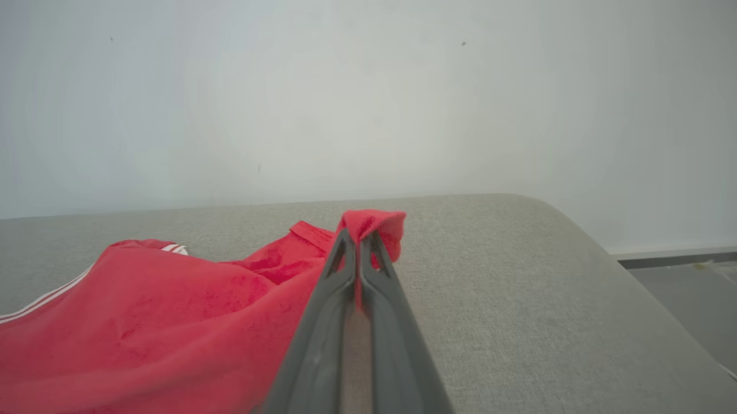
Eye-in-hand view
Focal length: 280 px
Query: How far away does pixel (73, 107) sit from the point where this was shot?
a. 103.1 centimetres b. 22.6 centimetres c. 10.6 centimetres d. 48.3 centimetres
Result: d
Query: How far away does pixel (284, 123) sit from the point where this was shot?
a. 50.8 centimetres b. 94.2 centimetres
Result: a
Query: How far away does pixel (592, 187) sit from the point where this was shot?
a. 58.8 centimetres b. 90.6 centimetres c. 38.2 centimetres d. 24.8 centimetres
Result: a
